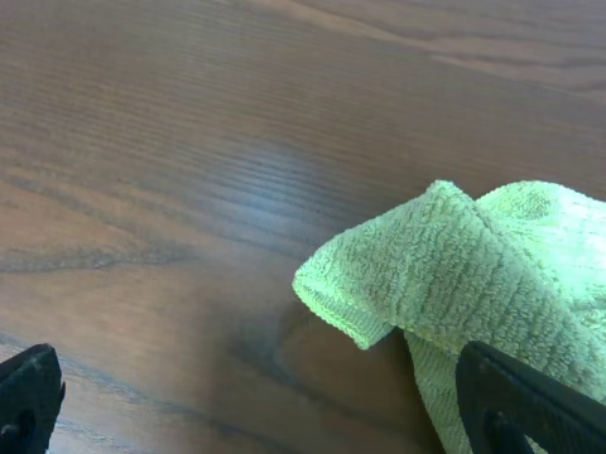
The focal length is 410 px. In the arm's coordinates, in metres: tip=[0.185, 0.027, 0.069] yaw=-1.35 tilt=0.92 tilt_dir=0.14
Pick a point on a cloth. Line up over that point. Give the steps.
Cloth: at (518, 270)
Where the gripper would land: (232, 403)
Error right in the picture: about 0.082 m
Error up in the picture: about 0.032 m
Picture right, in the arm's axes = (cos(yaw), sin(yaw)) = (cos(-1.35), sin(-1.35)) = (0.219, -0.976)
Picture up, in the arm's axes = (-sin(yaw), cos(yaw)) = (0.976, 0.219)
Move = error right * picture right + error up * picture up = 0.082 * (0.219, -0.976) + 0.032 * (0.976, 0.219) = (0.049, -0.073) m
Goal = tip + move = (0.185, 0.027) + (0.049, -0.073) = (0.234, -0.046) m
Distance to move = sqrt(0.049^2 + (-0.073)^2) = 0.088 m
Lined up already (within 0.02 m)? 0.088 >= 0.02, so no
